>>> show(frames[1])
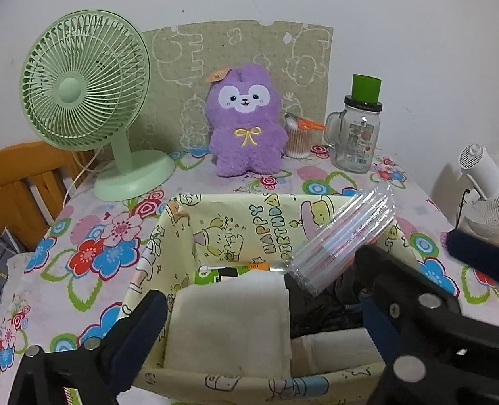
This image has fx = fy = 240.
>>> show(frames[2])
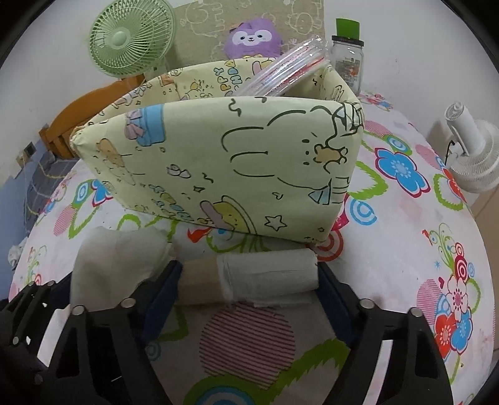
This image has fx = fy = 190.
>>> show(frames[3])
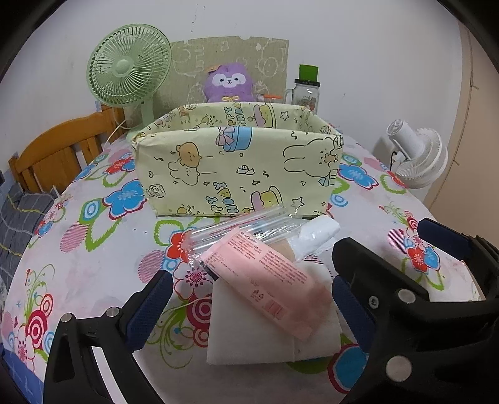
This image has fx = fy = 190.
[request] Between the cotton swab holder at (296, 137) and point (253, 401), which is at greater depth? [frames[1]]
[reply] The cotton swab holder at (296, 137)
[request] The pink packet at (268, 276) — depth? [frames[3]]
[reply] 4.7 inches
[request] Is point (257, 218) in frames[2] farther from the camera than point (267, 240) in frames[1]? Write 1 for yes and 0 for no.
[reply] 0
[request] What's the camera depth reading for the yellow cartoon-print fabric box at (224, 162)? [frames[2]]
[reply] 3.3 inches
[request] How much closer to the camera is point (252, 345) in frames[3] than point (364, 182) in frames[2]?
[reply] 2.4 inches
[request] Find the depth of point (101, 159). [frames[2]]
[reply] 4.1 inches
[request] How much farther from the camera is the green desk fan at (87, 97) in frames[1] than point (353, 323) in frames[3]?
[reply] 7.0 inches
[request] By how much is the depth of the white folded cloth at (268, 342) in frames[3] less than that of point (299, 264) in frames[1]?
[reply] 3.2 inches
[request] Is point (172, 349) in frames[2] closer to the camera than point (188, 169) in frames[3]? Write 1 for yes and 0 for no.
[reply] 1
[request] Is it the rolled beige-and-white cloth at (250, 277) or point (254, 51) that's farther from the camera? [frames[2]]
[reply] Point (254, 51)
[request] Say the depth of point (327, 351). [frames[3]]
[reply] 3.6 inches
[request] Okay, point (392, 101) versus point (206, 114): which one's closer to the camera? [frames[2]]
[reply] Point (206, 114)
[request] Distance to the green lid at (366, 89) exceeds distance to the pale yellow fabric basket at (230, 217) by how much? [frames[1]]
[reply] 5.5 inches
